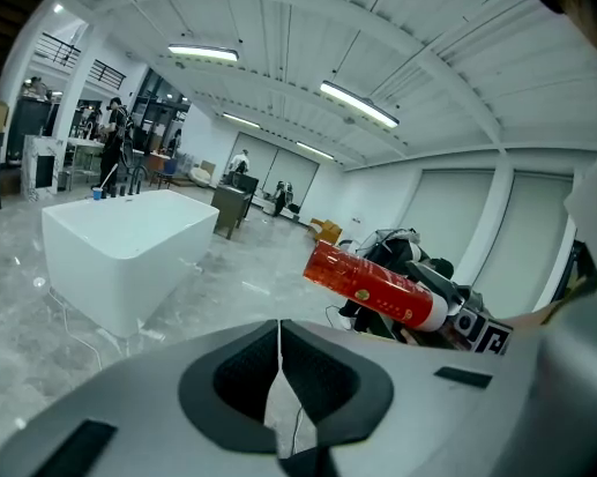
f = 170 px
the depth at the red bottle? [cm]
About 20 cm
